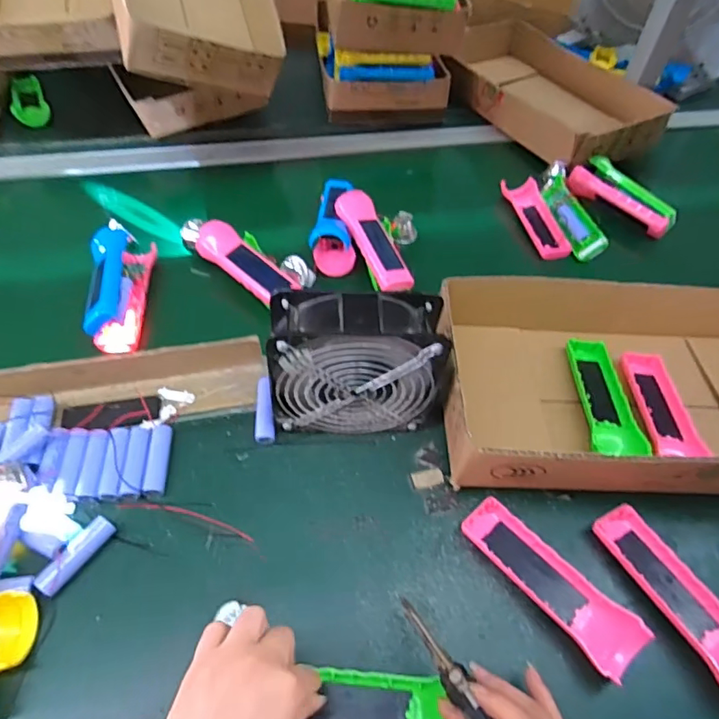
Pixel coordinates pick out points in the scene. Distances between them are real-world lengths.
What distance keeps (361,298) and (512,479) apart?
20.6 cm

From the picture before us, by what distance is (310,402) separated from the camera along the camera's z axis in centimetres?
45.7

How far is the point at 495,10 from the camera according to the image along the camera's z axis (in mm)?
1196

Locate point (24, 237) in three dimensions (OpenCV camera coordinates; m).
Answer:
(-0.625, -0.227, 0.950)

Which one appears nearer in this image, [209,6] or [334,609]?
[334,609]

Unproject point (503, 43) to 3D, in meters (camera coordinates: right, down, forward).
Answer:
(0.294, -0.648, 1.041)

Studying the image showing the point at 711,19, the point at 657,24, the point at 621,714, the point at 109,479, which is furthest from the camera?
the point at 711,19

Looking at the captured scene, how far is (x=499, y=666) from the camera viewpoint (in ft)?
1.304

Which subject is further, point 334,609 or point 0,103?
point 0,103

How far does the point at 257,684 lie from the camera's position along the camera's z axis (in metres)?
0.265

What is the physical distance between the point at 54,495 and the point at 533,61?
3.657 ft

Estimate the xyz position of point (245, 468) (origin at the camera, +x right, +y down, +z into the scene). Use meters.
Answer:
(-0.109, 0.104, 0.485)

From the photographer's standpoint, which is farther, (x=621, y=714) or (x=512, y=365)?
(x=512, y=365)

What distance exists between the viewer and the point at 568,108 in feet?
3.296

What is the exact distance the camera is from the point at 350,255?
0.656 m

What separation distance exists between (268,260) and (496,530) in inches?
15.72

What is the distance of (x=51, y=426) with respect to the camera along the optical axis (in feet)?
1.594

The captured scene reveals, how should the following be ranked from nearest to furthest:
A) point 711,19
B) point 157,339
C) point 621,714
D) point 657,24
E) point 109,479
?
1. point 621,714
2. point 109,479
3. point 157,339
4. point 657,24
5. point 711,19

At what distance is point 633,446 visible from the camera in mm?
482

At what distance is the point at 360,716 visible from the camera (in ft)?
1.371

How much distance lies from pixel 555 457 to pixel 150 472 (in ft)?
1.162

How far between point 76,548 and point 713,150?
55.06 inches

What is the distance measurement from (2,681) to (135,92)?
0.742 m
